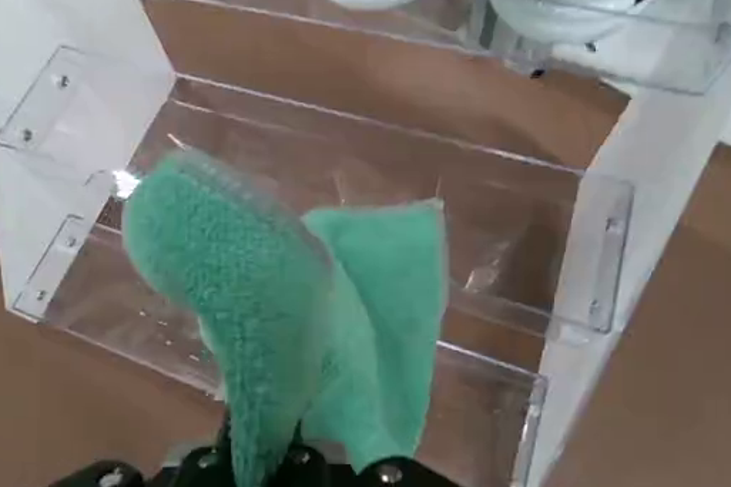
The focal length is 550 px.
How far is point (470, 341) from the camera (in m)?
0.356
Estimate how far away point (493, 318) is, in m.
0.361
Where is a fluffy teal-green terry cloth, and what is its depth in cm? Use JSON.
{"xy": [319, 309], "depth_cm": 11.9}
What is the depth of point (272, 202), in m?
0.130
